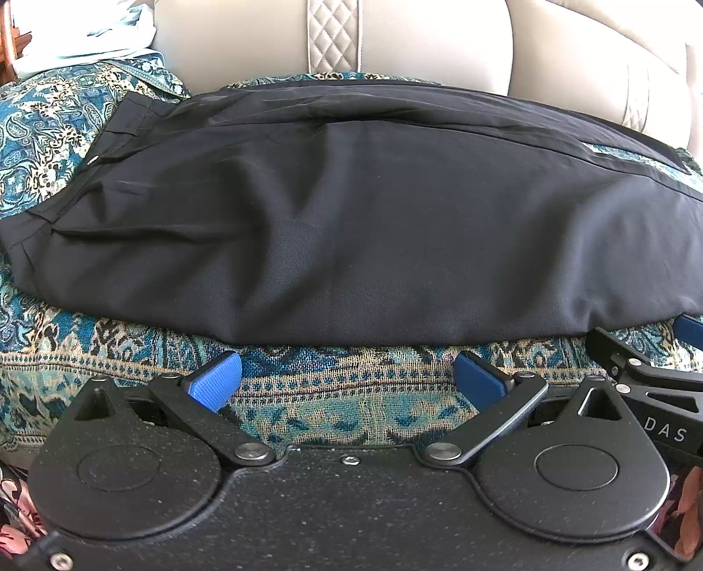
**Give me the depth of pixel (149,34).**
15.1 inches

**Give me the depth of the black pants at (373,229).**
7.7 inches

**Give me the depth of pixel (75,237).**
7.5 inches

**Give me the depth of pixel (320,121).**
11.0 inches

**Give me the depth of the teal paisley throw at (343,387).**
6.0 inches

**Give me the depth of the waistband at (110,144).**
11.9 inches

